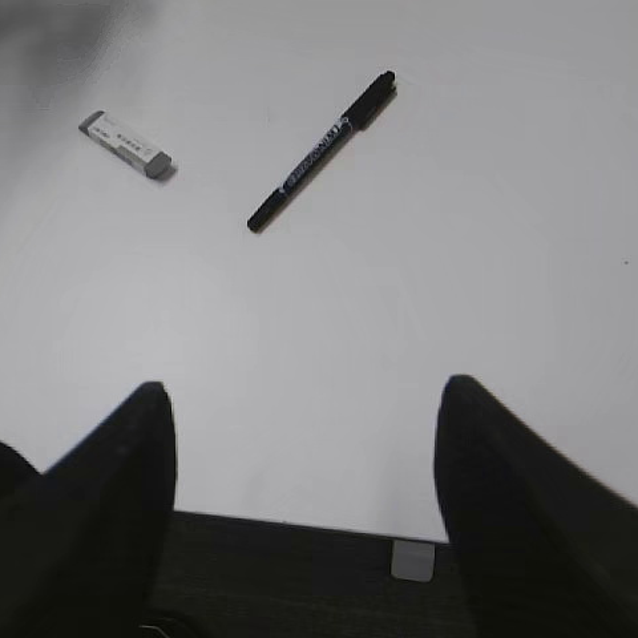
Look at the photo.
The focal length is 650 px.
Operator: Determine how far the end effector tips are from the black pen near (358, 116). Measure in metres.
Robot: approximately 0.302m
